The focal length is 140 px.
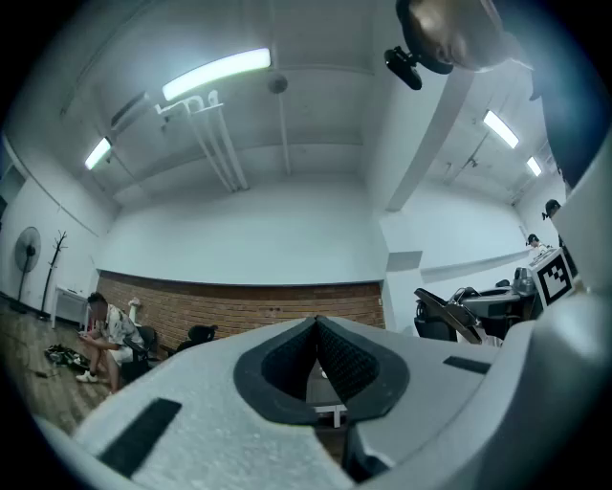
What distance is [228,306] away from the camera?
129.0 centimetres

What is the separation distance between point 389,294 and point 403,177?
3.446 ft

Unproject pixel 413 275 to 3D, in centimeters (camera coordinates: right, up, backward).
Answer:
(104.5, -30.0, -124.5)

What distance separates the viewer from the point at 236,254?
1.42m

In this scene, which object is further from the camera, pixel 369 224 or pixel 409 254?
pixel 369 224

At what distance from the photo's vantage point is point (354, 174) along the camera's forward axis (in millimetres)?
2006

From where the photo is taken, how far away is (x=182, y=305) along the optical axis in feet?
4.13

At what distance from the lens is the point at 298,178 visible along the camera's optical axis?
1.94 metres

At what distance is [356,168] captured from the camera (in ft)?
6.45

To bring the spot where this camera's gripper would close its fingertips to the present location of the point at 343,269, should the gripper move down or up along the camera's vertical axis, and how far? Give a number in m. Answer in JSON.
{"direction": "down", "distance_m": 0.180}

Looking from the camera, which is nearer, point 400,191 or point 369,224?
point 400,191

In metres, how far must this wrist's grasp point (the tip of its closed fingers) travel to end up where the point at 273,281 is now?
1.27

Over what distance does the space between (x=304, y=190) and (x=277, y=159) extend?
23.73 inches

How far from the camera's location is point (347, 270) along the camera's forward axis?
1.35 meters

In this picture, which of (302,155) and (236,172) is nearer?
(236,172)

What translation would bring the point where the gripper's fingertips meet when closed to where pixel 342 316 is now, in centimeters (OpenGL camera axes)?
(31.3, -62.2, -116.0)

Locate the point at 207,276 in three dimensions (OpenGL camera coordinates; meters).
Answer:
(-1.054, -0.321, -1.298)

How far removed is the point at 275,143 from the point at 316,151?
0.54 m

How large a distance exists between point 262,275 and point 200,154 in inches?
76.79

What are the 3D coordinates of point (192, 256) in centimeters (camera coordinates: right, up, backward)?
(-133.1, -12.5, -139.3)

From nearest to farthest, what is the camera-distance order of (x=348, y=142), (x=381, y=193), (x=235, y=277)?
(x=235, y=277) < (x=381, y=193) < (x=348, y=142)

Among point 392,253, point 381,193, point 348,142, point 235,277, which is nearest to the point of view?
point 392,253

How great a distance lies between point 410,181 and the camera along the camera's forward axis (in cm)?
108.7

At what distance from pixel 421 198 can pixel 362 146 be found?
4.047 feet

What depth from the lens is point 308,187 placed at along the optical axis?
1.85 meters

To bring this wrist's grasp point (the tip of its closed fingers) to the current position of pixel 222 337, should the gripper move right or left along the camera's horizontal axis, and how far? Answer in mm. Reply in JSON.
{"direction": "left", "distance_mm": 857}

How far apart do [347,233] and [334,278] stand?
1.723 feet
